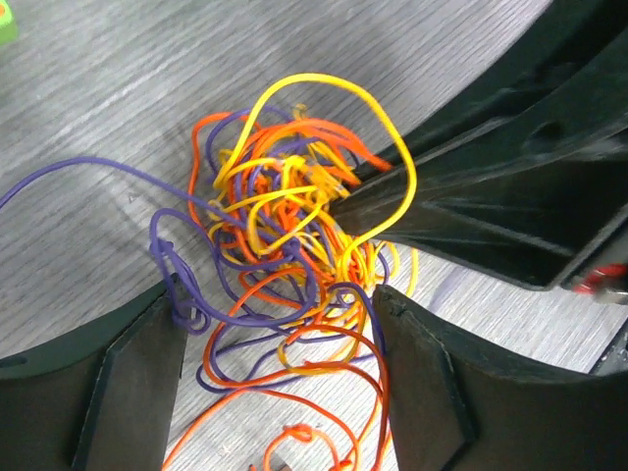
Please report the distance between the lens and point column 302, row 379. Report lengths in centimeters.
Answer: approximately 19.5 centimeters
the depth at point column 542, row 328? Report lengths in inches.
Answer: approximately 11.6 inches
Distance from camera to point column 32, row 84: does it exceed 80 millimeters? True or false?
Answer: true
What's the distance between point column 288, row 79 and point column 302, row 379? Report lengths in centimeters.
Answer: approximately 12.9 centimeters
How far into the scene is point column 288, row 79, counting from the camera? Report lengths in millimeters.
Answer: approximately 156 millimeters
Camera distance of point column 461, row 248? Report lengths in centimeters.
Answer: approximately 15.6 centimeters
